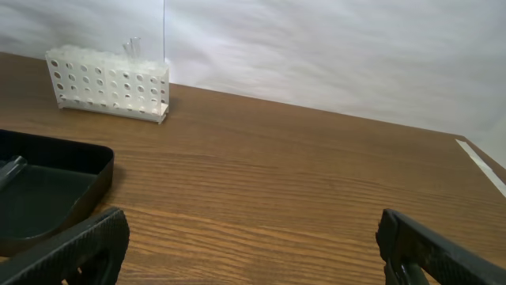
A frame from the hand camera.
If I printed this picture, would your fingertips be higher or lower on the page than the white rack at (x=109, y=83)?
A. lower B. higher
A
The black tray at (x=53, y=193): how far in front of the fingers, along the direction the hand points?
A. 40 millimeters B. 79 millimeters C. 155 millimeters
C
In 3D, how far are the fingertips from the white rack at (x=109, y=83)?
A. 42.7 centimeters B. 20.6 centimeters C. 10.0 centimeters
A
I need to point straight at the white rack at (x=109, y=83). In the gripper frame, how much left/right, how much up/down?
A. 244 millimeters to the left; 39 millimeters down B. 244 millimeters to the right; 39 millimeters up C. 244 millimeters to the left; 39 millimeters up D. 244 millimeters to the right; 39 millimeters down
A
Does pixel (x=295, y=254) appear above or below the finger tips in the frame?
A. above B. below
B
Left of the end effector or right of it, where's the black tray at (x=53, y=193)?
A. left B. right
A
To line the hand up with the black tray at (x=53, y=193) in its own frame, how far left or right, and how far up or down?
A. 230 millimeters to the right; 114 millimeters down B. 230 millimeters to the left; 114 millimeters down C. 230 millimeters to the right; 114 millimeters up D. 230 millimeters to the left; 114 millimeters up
B
